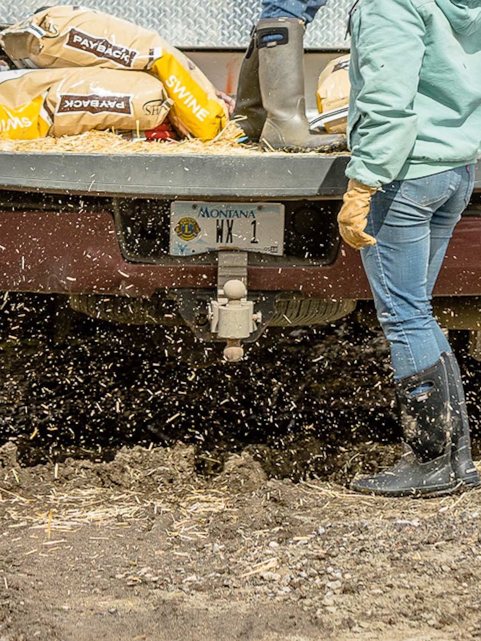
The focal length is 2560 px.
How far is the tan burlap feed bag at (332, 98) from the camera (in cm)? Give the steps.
Edge pixels: (338, 56), (330, 133)
Physical size ≈ 31.3 cm
Apparent size = √((338 - 330)² + (133 - 56)²) = 77 px
Depth = focal length · physical size / apparent size = 2560 · 31.3 / 77 = 1040.6 cm
